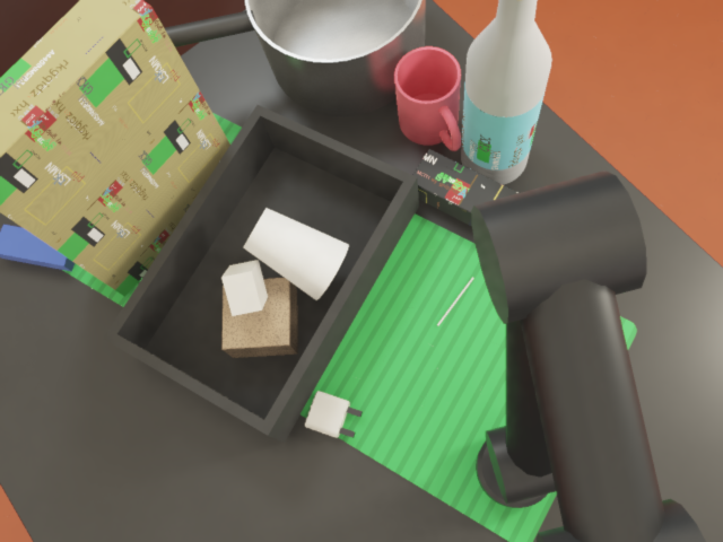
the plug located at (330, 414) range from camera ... 29 in
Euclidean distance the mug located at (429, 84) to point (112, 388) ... 20 in
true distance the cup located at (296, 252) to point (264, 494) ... 10 in
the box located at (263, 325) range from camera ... 29 in
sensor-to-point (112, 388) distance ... 31 in
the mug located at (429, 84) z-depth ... 33 in
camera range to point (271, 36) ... 35 in
